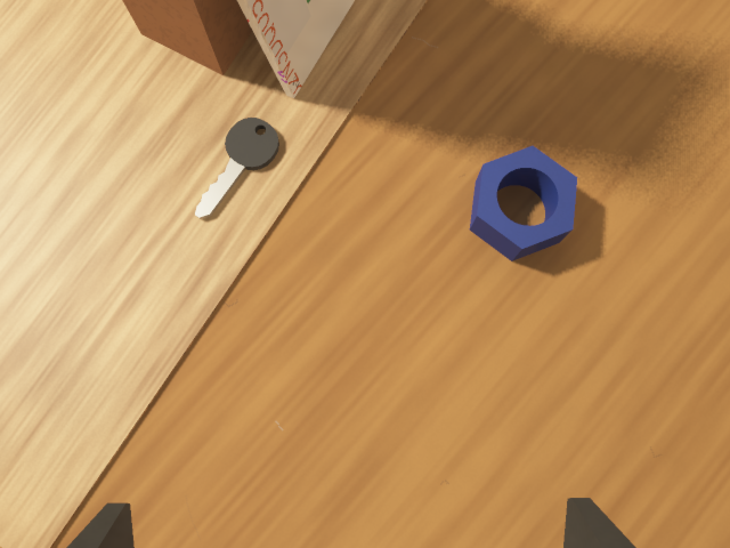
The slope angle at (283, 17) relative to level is 78 deg.
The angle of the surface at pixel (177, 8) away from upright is 0 deg.
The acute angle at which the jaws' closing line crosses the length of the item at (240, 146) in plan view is 47 deg.
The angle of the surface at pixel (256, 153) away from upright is 90 deg.
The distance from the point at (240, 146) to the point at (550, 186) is 11.0 centimetres.
